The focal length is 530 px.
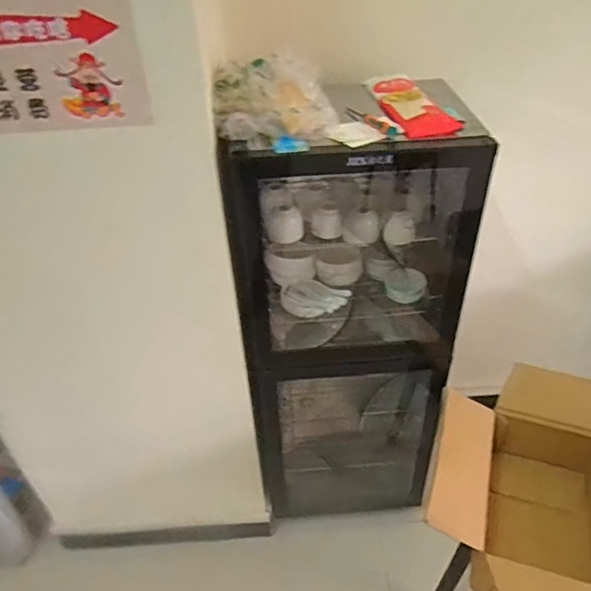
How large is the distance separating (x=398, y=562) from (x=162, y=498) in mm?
746

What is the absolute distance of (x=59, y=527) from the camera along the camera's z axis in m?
1.589

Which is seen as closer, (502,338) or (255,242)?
(255,242)

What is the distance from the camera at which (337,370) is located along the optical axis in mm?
1215

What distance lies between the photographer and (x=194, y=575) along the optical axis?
5.494ft

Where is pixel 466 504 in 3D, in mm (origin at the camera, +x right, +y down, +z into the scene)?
(327, 400, 1016)

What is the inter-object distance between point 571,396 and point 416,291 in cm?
40.7

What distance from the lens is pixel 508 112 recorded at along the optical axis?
152.2cm

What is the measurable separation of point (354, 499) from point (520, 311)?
78.9 cm

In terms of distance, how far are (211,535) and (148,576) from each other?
0.727 feet

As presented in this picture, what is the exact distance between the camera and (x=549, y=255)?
1.617 meters

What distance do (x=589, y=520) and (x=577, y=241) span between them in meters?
0.801

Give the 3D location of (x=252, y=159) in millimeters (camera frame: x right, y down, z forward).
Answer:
(-73, -229, 900)

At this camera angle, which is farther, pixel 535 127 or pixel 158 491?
pixel 158 491

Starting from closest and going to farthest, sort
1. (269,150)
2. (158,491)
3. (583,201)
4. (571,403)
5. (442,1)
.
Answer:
(269,150)
(571,403)
(442,1)
(583,201)
(158,491)

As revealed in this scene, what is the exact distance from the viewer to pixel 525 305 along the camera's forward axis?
169.2cm

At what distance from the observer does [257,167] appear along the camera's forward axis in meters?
0.914

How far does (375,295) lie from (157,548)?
1091 millimetres

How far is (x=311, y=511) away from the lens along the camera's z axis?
1.657 meters

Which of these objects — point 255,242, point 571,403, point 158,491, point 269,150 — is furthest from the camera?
point 158,491

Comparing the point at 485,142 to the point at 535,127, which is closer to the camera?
the point at 485,142

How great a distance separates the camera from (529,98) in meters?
1.487

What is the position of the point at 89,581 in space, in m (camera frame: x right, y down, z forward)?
(-0.624, 0.868, 1.630)
